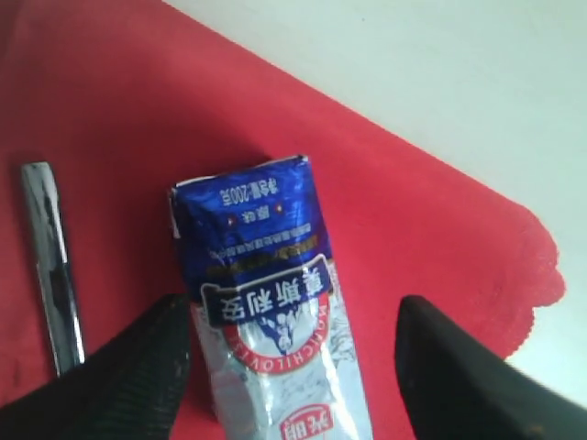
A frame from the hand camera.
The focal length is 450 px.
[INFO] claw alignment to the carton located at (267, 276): Left by 0.7 centimeters, up by 0.2 centimeters.
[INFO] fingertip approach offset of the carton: 2.0 centimeters.
